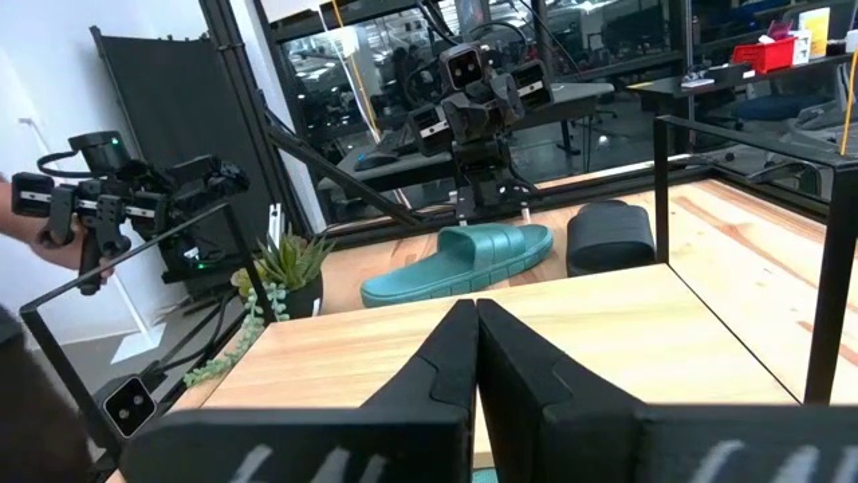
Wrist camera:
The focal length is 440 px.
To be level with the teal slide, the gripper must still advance 390 mm.
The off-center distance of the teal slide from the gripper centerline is 48 mm to the right.
